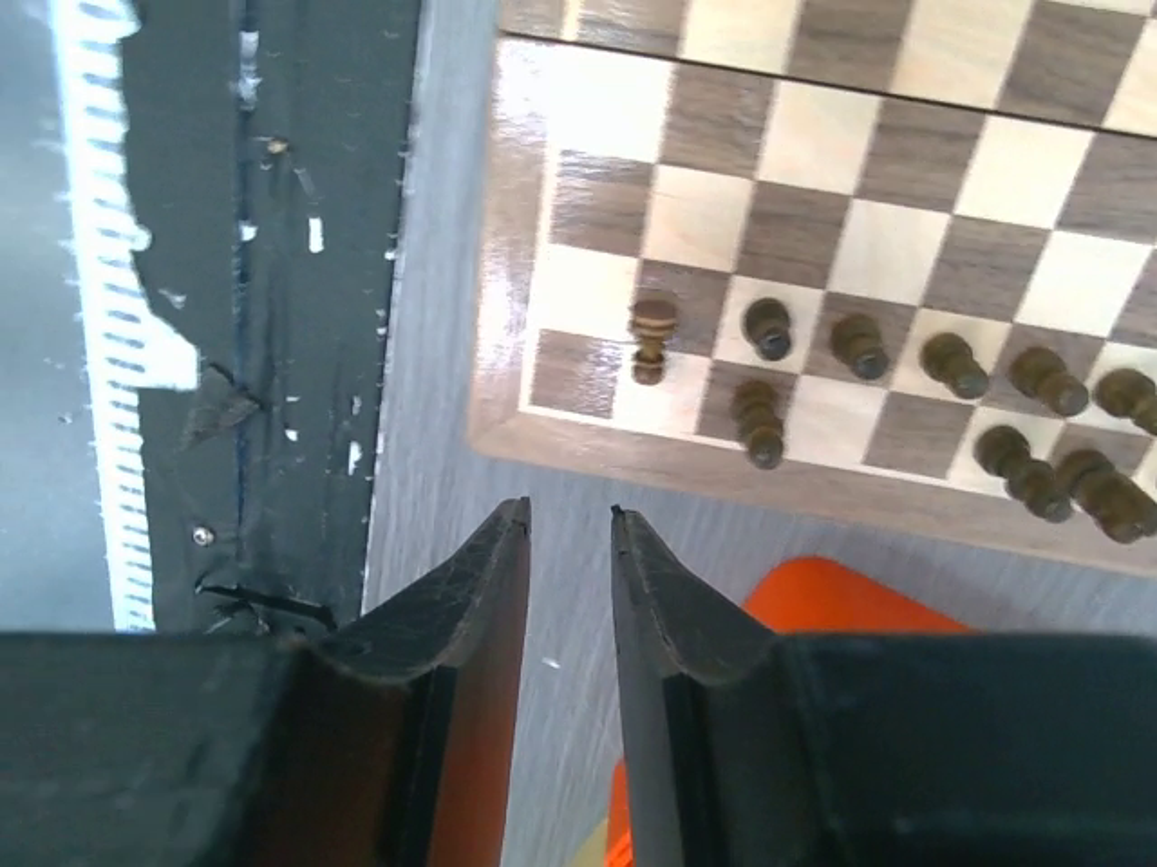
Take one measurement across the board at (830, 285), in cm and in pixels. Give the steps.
True size ~ 14.0 cm
Endpoints: (793, 508), (863, 93)
Size in pixels = sqrt((863 - 793)**2 + (508 - 93)**2) = 421 px
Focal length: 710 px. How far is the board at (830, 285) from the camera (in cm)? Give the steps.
Depth = focal length * true size / size in pixels = 710 * 14.0 / 421 = 23.6 cm
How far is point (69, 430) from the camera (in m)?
0.32
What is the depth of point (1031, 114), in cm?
20.0
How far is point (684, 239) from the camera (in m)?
0.23
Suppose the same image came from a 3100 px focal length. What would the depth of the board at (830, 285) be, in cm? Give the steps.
Depth = focal length * true size / size in pixels = 3100 * 14.0 / 421 = 103.1 cm
